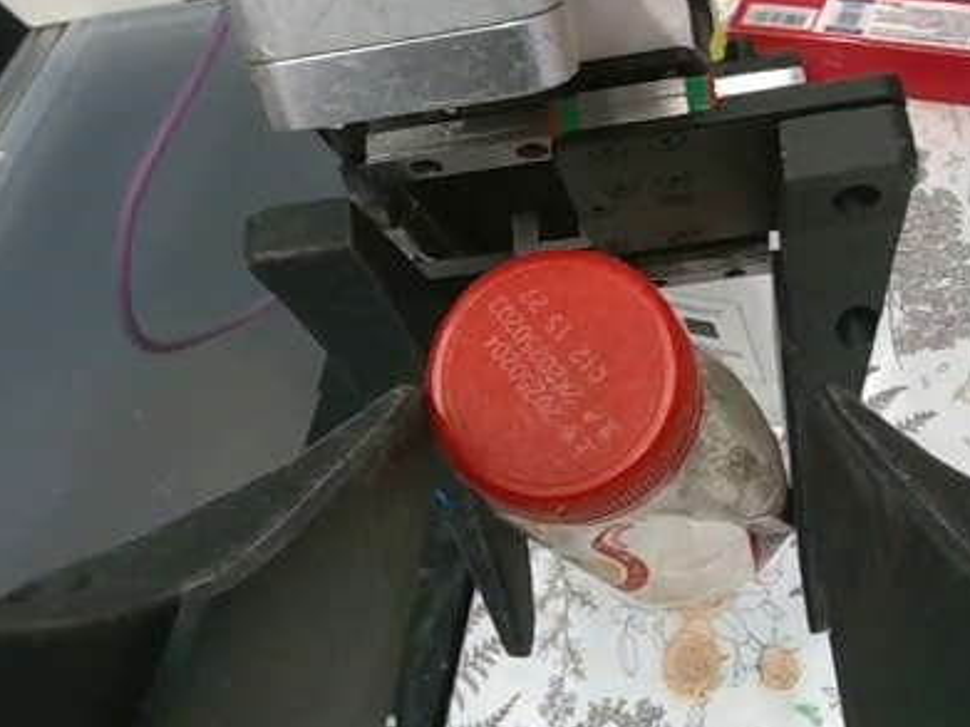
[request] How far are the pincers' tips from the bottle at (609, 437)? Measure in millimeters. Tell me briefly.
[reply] Distance from the fingertips to the bottle at (609, 437): 16 millimeters.
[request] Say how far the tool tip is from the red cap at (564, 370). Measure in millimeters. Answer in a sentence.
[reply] The distance from the fingertips to the red cap at (564, 370) is 14 millimeters.
